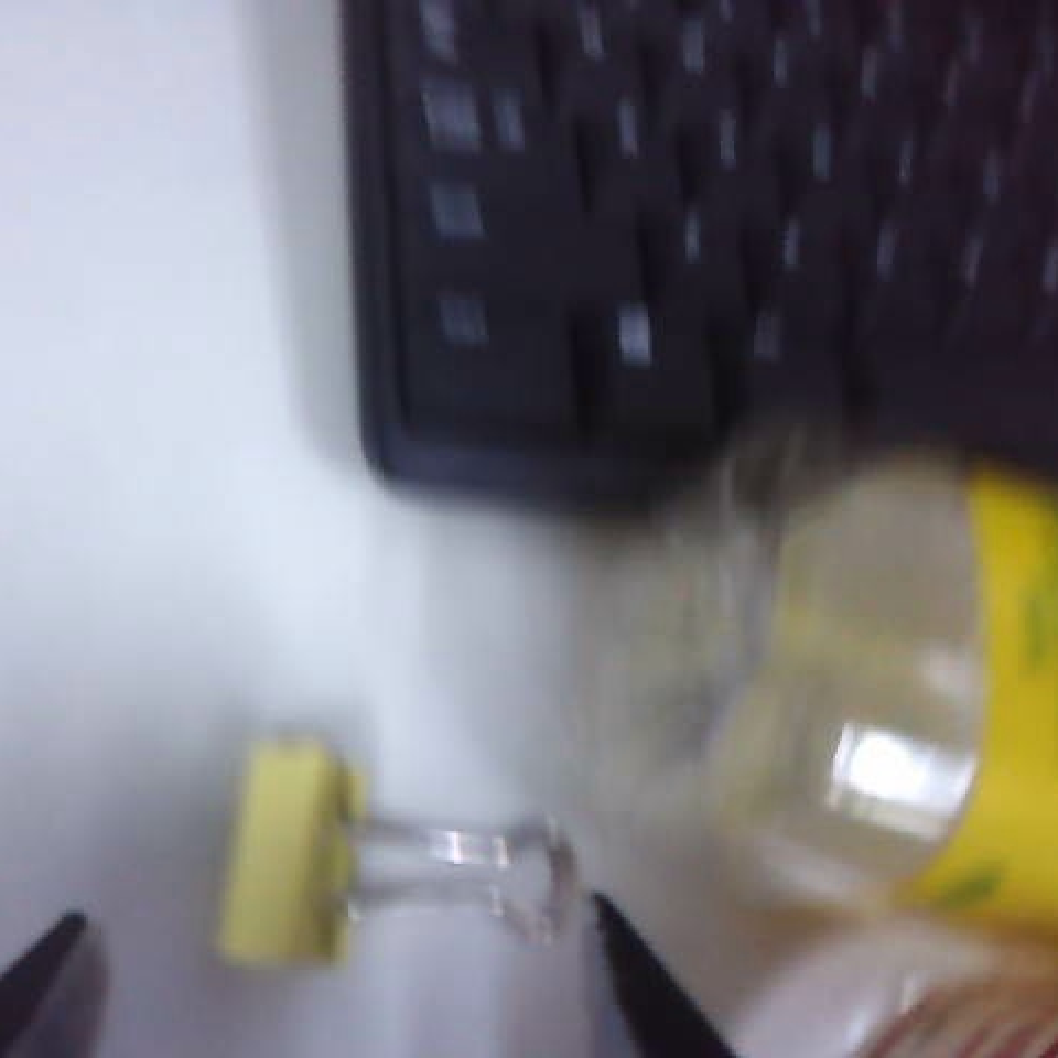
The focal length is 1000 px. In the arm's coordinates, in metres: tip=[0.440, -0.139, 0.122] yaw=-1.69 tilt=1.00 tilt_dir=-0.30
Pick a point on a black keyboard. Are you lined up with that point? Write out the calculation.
Black keyboard: pixel (655, 225)
Where the gripper would land if lowered vertically: (290, 952)
Gap right in the picture ~ 0.046 m
Gap up in the picture ~ 0.111 m
Picture right, in the arm's axes = (cos(yaw), sin(yaw)) = (cos(-1.69), sin(-1.69)) = (-0.119, -0.993)
Picture up, in the arm's axes = (-sin(yaw), cos(yaw)) = (0.993, -0.119)
Move = gap right * picture right + gap up * picture up = 0.046 * (-0.119, -0.993) + 0.111 * (0.993, -0.119) = (0.105, -0.059) m
New position = tip + move = (0.440, -0.139) + (0.105, -0.059) = (0.545, -0.198) m
Distance to move = sqrt(0.105**2 + (-0.059)**2) = 0.120 m
Lined up (within 0.02 m)? 0.120 >= 0.02, so no
